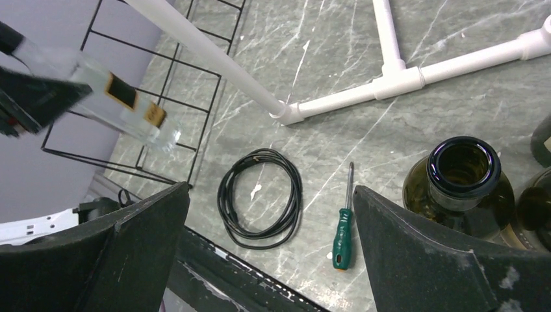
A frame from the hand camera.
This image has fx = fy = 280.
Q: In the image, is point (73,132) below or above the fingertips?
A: Above
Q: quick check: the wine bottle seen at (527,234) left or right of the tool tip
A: Right
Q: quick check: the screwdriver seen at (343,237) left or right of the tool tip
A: Right
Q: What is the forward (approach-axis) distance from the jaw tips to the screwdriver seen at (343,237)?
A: 8.7 cm
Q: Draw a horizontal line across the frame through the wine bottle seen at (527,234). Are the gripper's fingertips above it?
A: Yes
